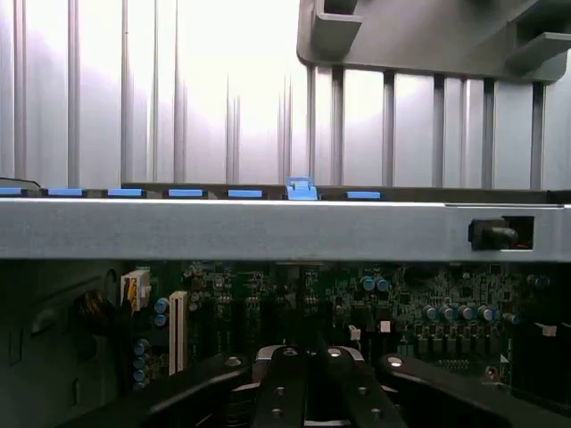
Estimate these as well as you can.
Need the camera-distance difference: the spot at pixel (x=488, y=267) minus the spot at pixel (x=303, y=364). I need it in meters. A rough figure will do. Just the number.
Answer: 0.15
Need the camera-distance difference: the spot at pixel (x=335, y=113) minus the spot at pixel (x=62, y=233). I need it in meters. A rough figure will do. Just the number.
Answer: 0.17
Need the camera-distance difference: the spot at pixel (x=525, y=59) minus the spot at pixel (x=466, y=259). I need it in meters. A rough figure will do. Just the number.
Answer: 0.16
Report the point-to-point distance between the spot at pixel (x=488, y=267) and the spot at pixel (x=525, y=59). I need it in meters. A rough figure will do. Just the number.
Answer: 0.16
I'm checking: the spot at pixel (x=168, y=178) further than 0.5 meters from the camera?
Answer: No
